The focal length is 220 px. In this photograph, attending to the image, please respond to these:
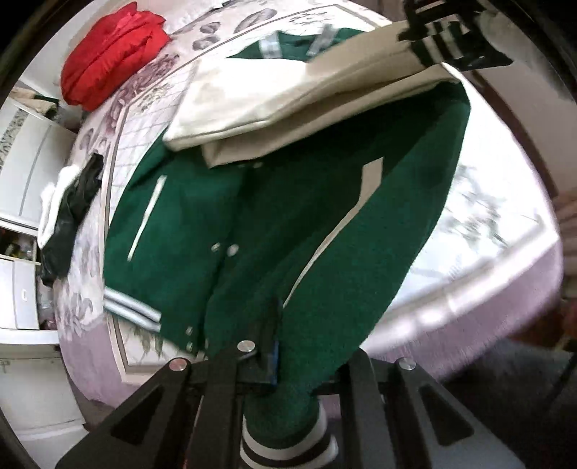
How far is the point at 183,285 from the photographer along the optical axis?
267 millimetres

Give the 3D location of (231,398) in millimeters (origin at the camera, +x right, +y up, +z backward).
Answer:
(-18, -44, -49)

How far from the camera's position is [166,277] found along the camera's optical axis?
27.1 centimetres

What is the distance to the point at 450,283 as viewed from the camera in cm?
25.3

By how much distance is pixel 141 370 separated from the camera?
0.993 ft

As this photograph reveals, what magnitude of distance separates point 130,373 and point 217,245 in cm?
37.3

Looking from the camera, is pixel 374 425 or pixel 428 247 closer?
pixel 374 425

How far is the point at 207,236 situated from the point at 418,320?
316mm

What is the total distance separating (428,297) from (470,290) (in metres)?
0.077

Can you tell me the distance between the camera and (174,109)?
0.410 metres

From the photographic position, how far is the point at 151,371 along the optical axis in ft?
0.970

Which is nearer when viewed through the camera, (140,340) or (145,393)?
(145,393)

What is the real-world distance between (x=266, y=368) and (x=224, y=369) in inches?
0.56

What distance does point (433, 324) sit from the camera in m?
0.251

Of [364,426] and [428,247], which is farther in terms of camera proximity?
[428,247]

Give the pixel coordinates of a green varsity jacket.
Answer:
(274, 224)

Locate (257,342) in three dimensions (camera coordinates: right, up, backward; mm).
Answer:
(-14, -36, -74)

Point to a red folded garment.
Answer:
[112, 51]

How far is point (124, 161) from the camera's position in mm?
423
